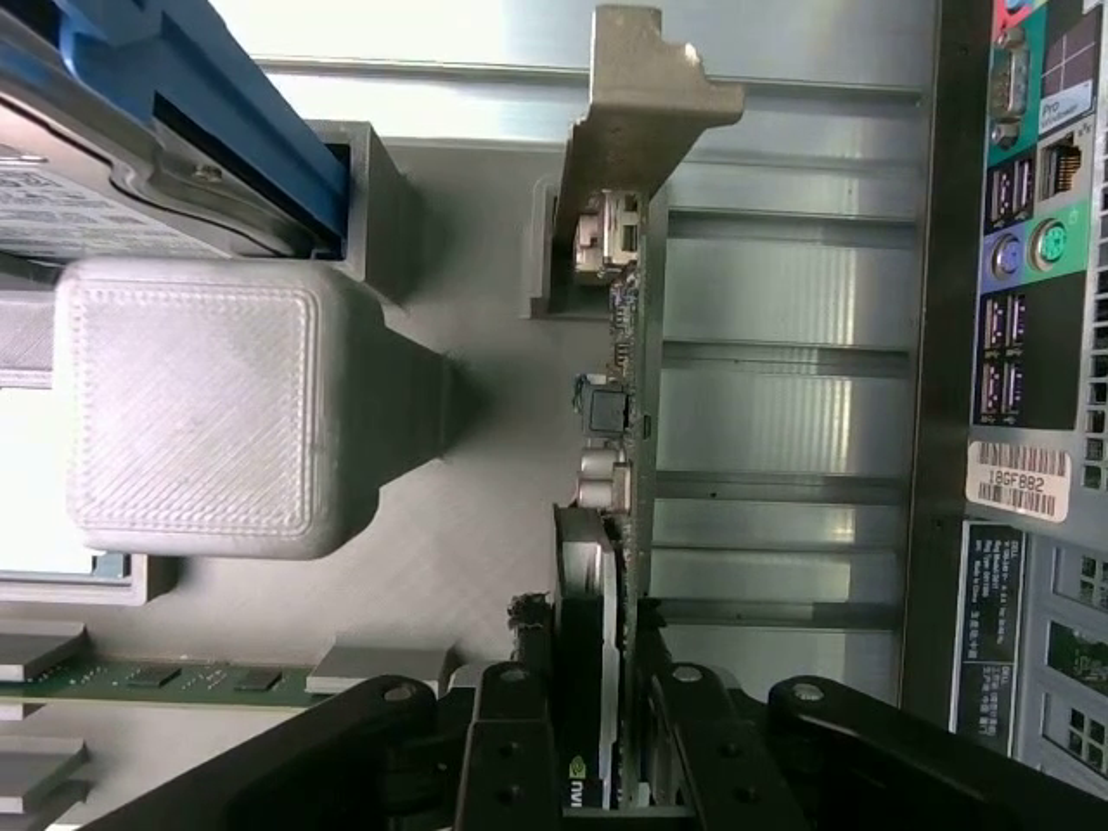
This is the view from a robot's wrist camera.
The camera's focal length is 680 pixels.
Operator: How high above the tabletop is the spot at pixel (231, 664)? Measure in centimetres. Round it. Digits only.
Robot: 0
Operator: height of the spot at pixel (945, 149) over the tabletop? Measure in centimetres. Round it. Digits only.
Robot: 2
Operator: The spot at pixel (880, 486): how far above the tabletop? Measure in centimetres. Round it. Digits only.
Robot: 0
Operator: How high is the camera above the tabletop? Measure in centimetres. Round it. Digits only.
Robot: 20
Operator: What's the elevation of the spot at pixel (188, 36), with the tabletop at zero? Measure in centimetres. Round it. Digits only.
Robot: 11
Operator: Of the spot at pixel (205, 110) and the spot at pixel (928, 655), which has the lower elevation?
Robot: spot at pixel (928, 655)
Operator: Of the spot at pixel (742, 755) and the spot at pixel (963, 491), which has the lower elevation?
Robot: spot at pixel (963, 491)
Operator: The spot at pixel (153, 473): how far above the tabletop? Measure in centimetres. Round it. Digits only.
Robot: 14
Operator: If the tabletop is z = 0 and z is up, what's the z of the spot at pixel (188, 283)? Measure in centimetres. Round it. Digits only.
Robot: 14
